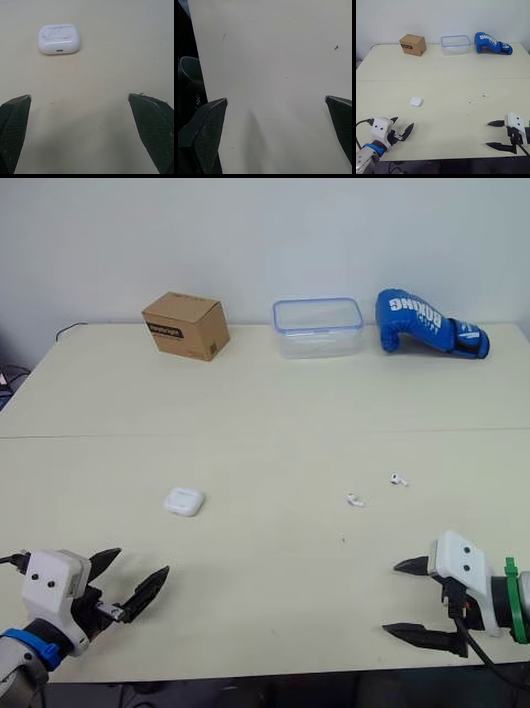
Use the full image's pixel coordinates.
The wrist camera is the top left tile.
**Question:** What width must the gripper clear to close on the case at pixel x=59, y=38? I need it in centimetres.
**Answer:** 4.8 centimetres

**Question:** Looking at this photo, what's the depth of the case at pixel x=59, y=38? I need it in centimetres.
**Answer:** 16.2 centimetres

